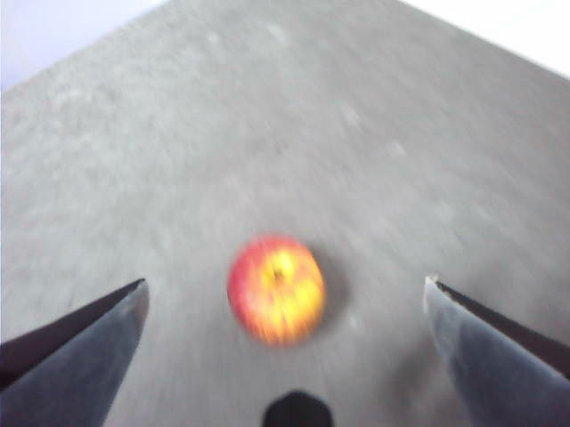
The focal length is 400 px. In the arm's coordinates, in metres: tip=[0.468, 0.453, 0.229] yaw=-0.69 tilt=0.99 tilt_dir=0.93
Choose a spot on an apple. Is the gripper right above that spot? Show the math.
Apple: pixel (276, 284)
Spot straight below the gripper: (305, 403)
Offset right in the image ≈ -0.017 m
Offset up in the image ≈ 0.061 m
Image right, in the arm's axes = (cos(yaw), sin(yaw)) = (cos(-0.69), sin(-0.69)) = (0.771, -0.637)
Image up, in the arm's axes = (-sin(yaw), cos(yaw)) = (0.637, 0.771)
Move = offset right · image right + offset up · image up = -0.017 · (0.771, -0.637) + 0.061 · (0.637, 0.771) = (0.026, 0.058) m
New position = tip + move = (0.468, 0.453) + (0.026, 0.058) = (0.494, 0.511) m
Distance to move = √(0.026² + 0.058²) = 0.064 m
Lined up (within 0.02 m)? 0.064 ≥ 0.02, so no
